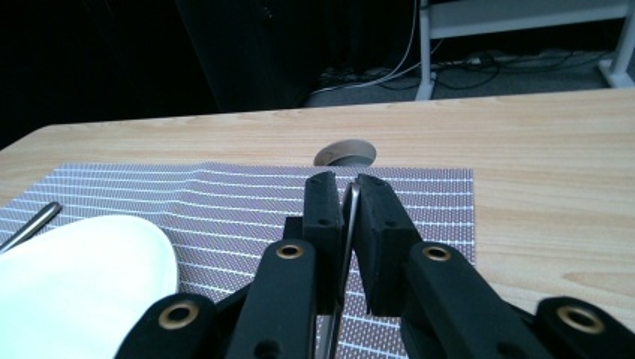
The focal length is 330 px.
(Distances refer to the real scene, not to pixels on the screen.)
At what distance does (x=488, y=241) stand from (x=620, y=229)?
0.059m

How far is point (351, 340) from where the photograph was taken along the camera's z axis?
0.147m

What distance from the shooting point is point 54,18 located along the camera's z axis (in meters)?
1.108

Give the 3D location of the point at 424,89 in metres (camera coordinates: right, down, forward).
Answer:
(0.500, -0.420, 1.507)

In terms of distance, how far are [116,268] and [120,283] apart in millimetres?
16

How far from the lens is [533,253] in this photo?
0.158 m

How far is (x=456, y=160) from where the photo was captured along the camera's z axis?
223 millimetres

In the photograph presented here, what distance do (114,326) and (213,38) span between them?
1353 mm

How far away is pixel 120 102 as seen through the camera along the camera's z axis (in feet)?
4.352

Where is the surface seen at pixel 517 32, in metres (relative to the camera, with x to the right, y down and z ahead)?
(0.967, -0.712, 1.558)

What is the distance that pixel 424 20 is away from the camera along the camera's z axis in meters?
1.374

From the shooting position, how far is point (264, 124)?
13.25 inches

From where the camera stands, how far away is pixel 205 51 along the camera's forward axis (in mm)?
1311

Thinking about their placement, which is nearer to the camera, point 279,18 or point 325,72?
point 279,18

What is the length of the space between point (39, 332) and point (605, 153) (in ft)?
1.162

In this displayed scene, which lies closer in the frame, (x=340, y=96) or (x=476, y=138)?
(x=476, y=138)

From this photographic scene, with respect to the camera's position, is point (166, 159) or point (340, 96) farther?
point (340, 96)
